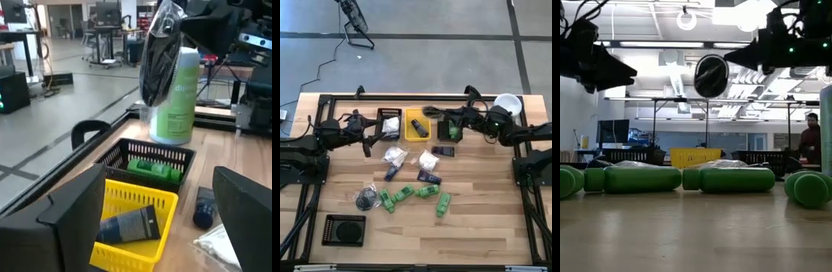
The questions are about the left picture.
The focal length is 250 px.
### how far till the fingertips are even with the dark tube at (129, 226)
Moving straight along its axis, the tool tip reaches the level of the dark tube at (129, 226) after 167 mm.

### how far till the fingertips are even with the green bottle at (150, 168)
Moving straight along its axis, the tool tip reaches the level of the green bottle at (150, 168) after 305 mm.

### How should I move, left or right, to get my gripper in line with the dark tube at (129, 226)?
Relative to the end effector, the dark tube at (129, 226) falls on the left.

